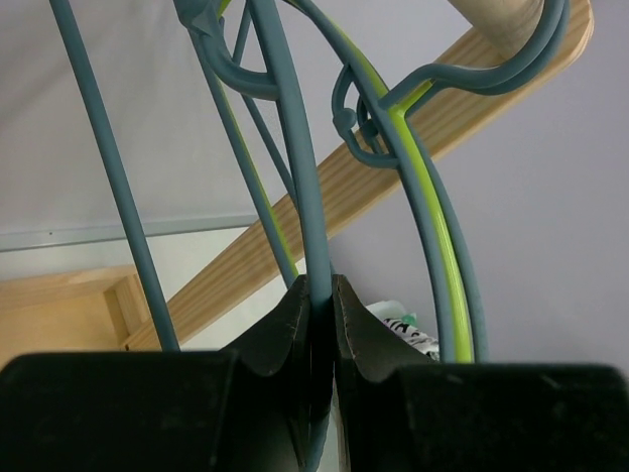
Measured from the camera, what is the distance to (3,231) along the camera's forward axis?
0.521 metres

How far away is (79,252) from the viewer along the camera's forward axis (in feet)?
1.861

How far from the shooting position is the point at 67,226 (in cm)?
57.6

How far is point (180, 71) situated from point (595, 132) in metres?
0.642

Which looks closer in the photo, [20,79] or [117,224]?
[20,79]

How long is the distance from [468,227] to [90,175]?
25.85 inches

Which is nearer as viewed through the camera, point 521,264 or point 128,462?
point 128,462

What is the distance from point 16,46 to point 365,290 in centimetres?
77.7

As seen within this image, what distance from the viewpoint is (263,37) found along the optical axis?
105 mm

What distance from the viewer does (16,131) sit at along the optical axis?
0.392m

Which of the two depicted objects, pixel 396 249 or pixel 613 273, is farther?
pixel 396 249

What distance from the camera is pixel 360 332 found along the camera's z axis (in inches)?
3.68

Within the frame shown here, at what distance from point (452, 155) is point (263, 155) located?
378 millimetres

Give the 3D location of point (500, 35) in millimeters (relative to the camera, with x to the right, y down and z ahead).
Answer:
(77, -83, 160)

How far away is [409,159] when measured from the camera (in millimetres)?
166

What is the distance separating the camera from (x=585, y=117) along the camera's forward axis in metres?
0.640

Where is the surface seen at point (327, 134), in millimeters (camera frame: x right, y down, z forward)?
(22, -178, 693)
